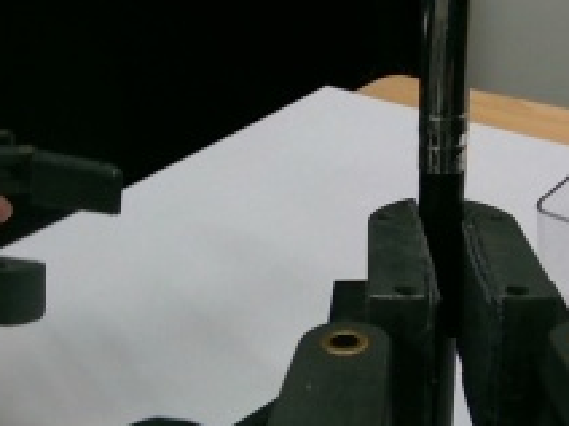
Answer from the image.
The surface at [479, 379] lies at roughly 7.9 cm from the camera.
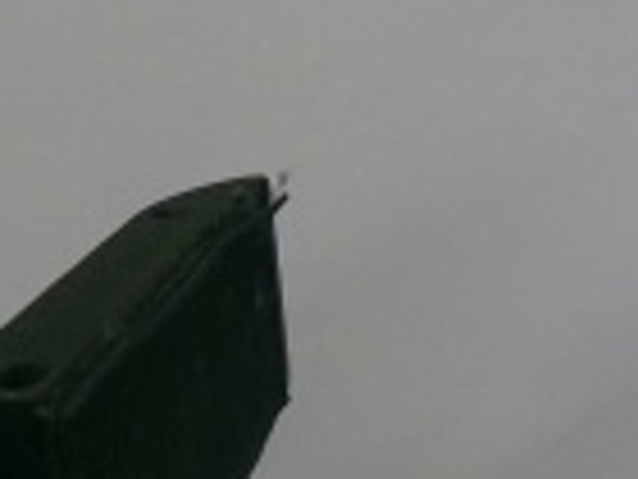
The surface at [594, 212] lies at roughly 24.0 cm from the camera.
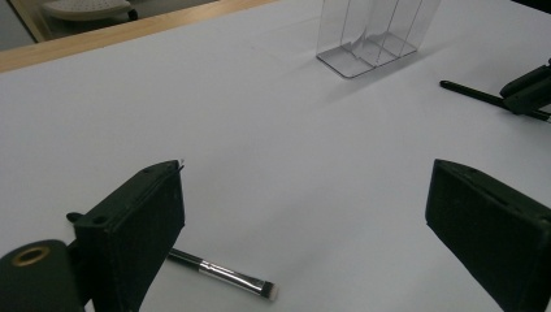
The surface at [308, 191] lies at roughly 21.3 cm from the camera.
